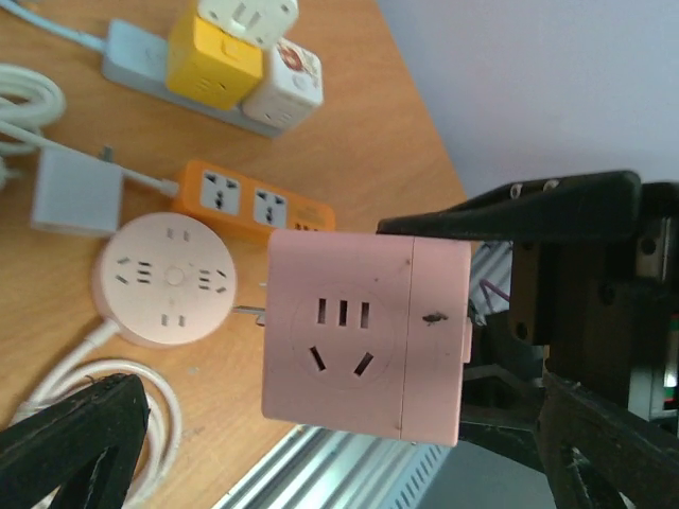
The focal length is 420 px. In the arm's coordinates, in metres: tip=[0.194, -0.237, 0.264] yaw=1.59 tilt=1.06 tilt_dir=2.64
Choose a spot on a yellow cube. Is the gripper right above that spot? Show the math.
Yellow cube: pixel (215, 68)
Going straight down, the gripper lands at: (81, 412)
Gap right in the image ≈ 0.020 m
Gap up in the image ≈ 0.253 m
Image right, in the arm's axes = (cos(yaw), sin(yaw)) = (cos(1.59), sin(1.59)) = (-0.019, 1.000)
Image up, in the arm's axes = (-sin(yaw), cos(yaw)) = (-1.000, -0.019)
Move = gap right * image right + gap up * image up = 0.020 * (-0.019, 1.000) + 0.253 * (-1.000, -0.019) = (-0.253, 0.015) m
Goal = tip + move = (0.194, -0.237) + (-0.253, 0.015) = (-0.059, -0.222) m
Distance to move = sqrt((-0.253)^2 + 0.015^2) = 0.253 m
Lined up (within 0.02 m)? 0.253 >= 0.02, so no
